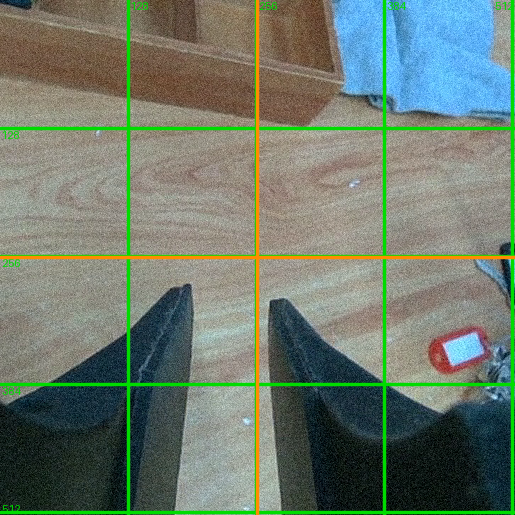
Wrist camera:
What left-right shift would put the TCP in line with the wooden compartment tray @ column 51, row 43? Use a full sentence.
Laterally, the wooden compartment tray @ column 51, row 43 lies away from the gripper tips by 93 mm left.

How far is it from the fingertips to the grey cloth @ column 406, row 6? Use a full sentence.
The gap from the gripper tips to the grey cloth @ column 406, row 6 is around 339 mm.

